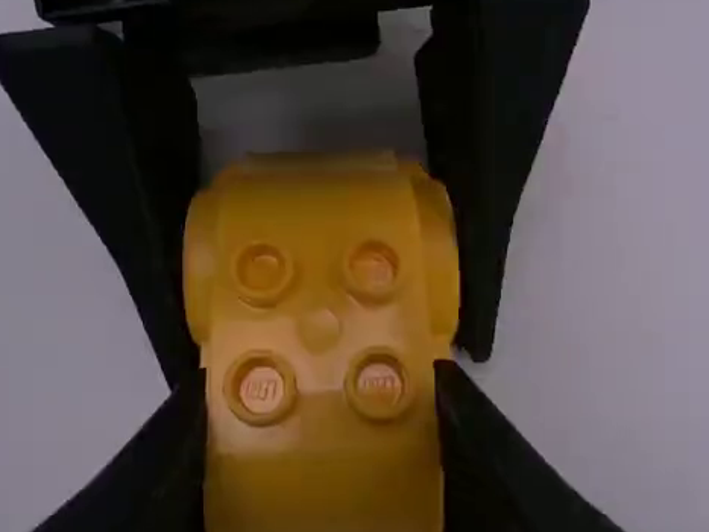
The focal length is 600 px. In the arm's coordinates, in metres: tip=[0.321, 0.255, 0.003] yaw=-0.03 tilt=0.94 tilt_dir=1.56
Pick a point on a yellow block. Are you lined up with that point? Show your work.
Yellow block: at (321, 479)
Spot straight below the gripper: (331, 398)
Error right in the picture ~ -0.001 m
Error up in the picture ~ -0.012 m
Picture right, in the arm's axes = (cos(yaw), sin(yaw)) = (cos(-0.03), sin(-0.03)) = (1.000, -0.030)
Picture up, in the arm's axes = (-sin(yaw), cos(yaw)) = (0.030, 1.000)
Move = error right * picture right + error up * picture up = -0.001 * (1.000, -0.030) + (-0.012) * (0.030, 1.000) = (-0.001, -0.012) m
Target = tip + move = (0.321, 0.255) + (-0.001, -0.012) = (0.320, 0.243) m
Length of the move = sqrt((-0.001)**2 + (-0.012)**2) = 0.012 m
Lined up (within 0.02 m)? 0.012 < 0.02, so yes
